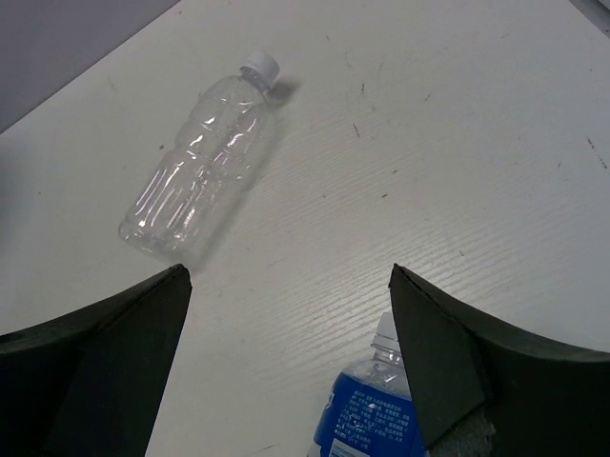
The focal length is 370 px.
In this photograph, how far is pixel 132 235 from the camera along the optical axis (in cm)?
32.4

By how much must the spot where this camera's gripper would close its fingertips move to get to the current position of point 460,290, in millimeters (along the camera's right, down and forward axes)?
(112, 22, 104)

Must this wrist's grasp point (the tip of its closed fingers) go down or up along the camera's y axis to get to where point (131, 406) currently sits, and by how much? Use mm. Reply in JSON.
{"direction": "down", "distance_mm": 30}

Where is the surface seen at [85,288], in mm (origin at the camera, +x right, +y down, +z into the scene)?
(-239, 60, 403)

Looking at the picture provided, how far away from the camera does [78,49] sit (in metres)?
0.513

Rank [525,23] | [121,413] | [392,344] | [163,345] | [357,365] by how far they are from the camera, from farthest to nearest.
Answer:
1. [525,23]
2. [357,365]
3. [392,344]
4. [163,345]
5. [121,413]

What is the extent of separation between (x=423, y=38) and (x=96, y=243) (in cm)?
39.6

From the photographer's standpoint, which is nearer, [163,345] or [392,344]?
[163,345]

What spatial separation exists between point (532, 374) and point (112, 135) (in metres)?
0.516

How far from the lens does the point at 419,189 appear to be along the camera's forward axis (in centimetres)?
28.7

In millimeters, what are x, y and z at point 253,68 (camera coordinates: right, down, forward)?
(-48, -151, 338)

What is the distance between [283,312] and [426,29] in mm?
277

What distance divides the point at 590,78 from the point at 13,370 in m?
0.347

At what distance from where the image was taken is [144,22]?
507mm

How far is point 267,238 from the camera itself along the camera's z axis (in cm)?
32.9

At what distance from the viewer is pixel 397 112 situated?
315 mm

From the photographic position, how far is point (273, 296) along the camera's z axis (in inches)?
12.19

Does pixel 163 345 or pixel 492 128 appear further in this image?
pixel 492 128

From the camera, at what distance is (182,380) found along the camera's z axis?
320 mm

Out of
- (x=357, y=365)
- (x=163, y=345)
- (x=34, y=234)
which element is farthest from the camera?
(x=34, y=234)

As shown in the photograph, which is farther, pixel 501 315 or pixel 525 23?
pixel 525 23

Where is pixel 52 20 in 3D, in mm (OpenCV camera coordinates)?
(-324, -274, 474)

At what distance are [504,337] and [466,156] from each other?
230mm

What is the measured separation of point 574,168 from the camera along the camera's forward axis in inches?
9.77

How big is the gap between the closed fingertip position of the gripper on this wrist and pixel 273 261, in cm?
17.2

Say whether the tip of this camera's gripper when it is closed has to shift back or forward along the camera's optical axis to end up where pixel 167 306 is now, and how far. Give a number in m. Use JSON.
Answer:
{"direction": "back", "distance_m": 0.024}

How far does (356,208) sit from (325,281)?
0.064 meters
